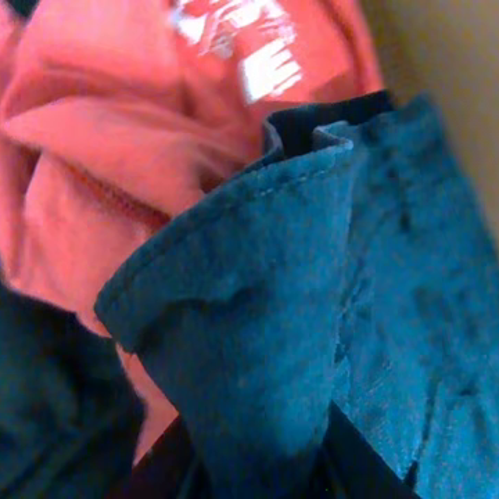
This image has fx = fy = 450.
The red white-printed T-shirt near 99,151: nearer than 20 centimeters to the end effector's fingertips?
yep
